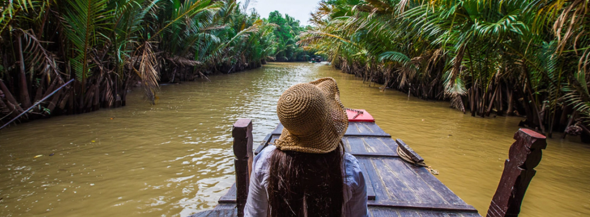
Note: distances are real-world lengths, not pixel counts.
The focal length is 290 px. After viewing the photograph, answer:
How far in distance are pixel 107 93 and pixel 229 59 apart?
1209cm

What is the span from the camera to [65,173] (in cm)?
355

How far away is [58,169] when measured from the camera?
364 centimetres

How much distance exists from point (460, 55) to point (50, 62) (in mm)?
7788

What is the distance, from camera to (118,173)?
3.58 metres

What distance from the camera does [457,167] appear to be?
4050 mm

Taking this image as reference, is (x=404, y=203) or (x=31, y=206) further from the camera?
(x=31, y=206)

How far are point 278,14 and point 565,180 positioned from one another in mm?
62802

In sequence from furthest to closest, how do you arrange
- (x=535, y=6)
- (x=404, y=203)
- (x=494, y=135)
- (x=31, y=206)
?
(x=494, y=135) > (x=535, y=6) > (x=31, y=206) > (x=404, y=203)

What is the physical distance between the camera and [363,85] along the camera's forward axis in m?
15.6

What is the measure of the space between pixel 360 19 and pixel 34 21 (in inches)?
325

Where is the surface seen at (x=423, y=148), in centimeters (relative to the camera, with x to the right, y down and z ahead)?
(215, 67, 484)

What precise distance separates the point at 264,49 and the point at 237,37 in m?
10.6

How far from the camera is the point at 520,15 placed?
512 centimetres

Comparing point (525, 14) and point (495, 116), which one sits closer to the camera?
point (525, 14)

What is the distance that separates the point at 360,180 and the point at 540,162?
4.43 meters

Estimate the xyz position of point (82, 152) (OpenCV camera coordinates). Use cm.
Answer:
(-308, 65, 421)

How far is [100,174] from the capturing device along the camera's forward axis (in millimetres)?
3549

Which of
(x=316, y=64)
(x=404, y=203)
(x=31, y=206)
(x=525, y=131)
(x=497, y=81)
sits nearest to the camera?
(x=525, y=131)

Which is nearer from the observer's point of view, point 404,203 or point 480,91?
point 404,203

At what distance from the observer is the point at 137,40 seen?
9.51 meters

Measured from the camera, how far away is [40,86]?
5430mm

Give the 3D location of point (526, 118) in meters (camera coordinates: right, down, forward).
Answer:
(4.99, 0.21, 6.25)
